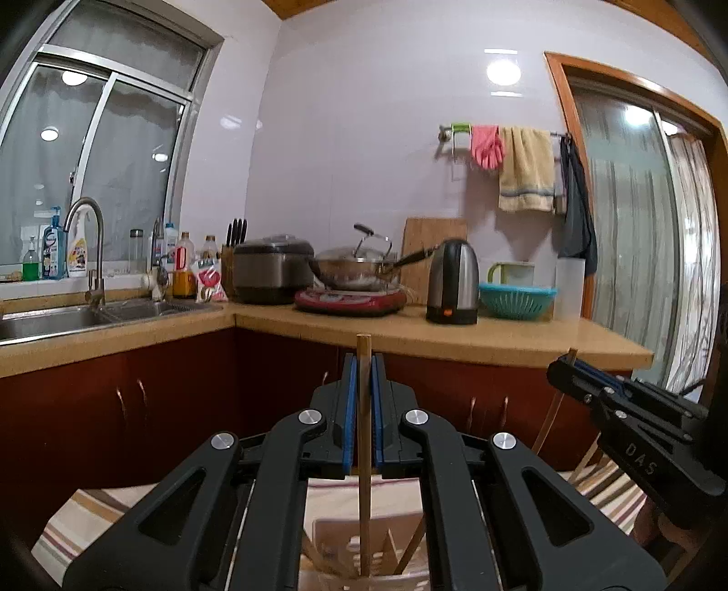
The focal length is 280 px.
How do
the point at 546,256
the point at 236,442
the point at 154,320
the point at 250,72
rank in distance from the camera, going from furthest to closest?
the point at 250,72
the point at 546,256
the point at 154,320
the point at 236,442

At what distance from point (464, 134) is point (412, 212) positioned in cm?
41.5

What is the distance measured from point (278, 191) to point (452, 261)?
1090 millimetres

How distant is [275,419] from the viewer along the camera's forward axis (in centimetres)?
77.5

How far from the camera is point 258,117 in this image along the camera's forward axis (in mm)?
1439

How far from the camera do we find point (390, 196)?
1172 mm

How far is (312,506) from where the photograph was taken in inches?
12.70

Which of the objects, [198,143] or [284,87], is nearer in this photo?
[198,143]

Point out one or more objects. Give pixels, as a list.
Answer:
- pale perforated utensil holder [346, 541]
- upright wooden chopstick [363, 455]
- striped tablecloth [82, 518]

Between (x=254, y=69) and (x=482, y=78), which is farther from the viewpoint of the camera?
(x=254, y=69)

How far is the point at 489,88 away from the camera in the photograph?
0.948 metres

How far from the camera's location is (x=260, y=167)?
1.439 m

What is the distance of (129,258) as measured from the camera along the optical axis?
0.917 m

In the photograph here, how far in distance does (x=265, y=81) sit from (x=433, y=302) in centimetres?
182.6

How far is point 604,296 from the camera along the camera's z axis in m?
1.056

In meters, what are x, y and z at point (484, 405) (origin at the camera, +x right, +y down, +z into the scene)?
(0.260, 0.242, 0.538)

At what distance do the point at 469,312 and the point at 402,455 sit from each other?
0.703 metres

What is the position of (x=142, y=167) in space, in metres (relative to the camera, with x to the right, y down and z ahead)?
(-1.103, -0.630, 0.961)
